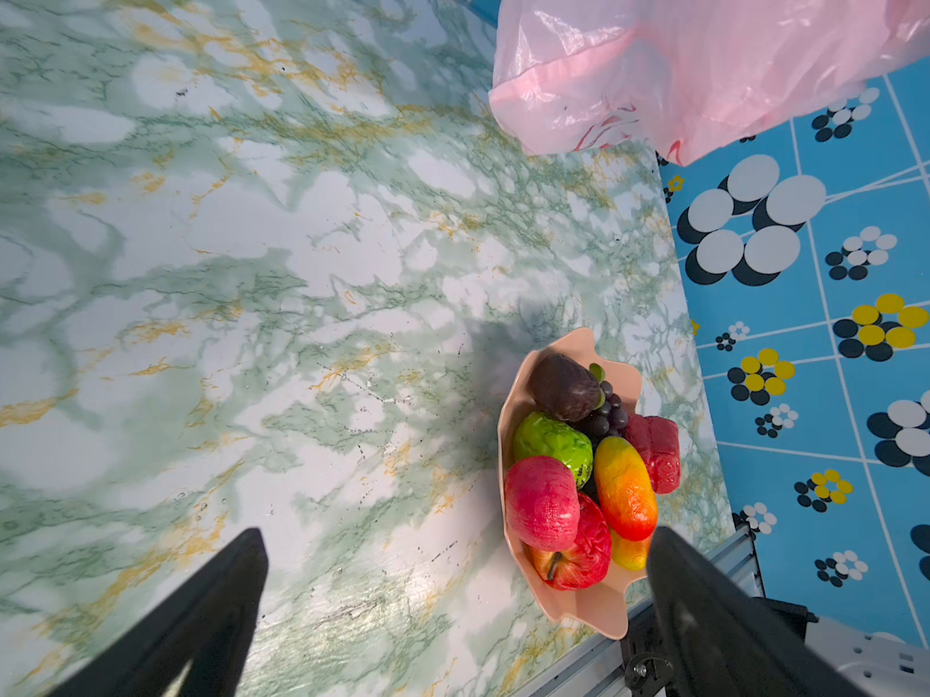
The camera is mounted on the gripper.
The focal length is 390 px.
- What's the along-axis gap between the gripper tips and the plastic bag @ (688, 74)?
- 5.7 in
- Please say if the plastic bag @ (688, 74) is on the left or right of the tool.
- right
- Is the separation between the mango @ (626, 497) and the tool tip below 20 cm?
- no
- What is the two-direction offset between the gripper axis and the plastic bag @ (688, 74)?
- right 4.3 in and up 4.0 in
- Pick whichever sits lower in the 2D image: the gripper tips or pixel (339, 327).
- the gripper tips
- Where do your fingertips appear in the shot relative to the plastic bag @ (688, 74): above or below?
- below
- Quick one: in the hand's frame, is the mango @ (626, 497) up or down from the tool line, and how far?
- down 7.2 in
